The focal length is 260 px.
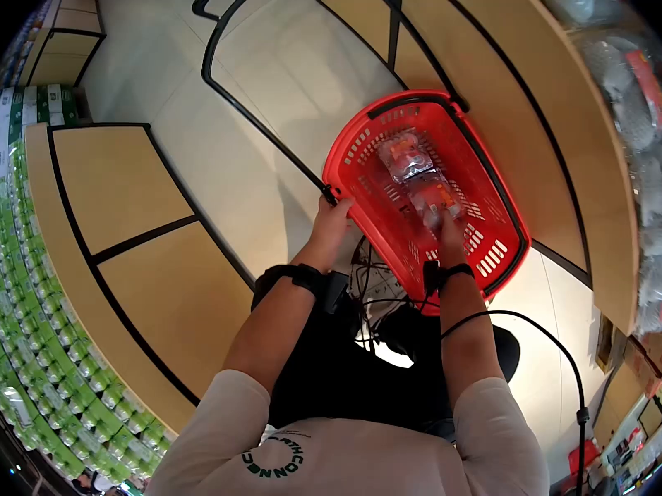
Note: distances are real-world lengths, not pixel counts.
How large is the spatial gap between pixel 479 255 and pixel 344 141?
450mm

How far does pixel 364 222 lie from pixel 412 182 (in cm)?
29.8

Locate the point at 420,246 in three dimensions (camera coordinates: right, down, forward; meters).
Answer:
(0.283, -0.007, 0.773)

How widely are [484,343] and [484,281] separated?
10.10 inches

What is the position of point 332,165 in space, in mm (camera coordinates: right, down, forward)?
(3, -163, 483)

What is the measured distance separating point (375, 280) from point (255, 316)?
0.600 m

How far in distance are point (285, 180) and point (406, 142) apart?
0.450 meters

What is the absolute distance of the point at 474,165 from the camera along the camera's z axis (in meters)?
0.463

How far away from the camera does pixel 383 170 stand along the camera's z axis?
78.2cm

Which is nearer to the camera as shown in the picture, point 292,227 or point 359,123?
point 359,123

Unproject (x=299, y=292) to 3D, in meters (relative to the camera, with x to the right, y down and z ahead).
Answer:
(-0.049, 0.068, 0.384)

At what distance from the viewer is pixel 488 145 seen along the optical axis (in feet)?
1.309

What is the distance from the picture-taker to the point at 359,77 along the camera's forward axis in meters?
0.709

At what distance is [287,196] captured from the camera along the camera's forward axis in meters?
0.886

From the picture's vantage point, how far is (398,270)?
51.5 cm

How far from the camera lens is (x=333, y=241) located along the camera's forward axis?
43.5 cm

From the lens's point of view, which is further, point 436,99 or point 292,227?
point 292,227

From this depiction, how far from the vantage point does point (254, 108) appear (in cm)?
76.8

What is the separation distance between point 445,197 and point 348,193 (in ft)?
0.862

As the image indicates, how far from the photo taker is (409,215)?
0.814m
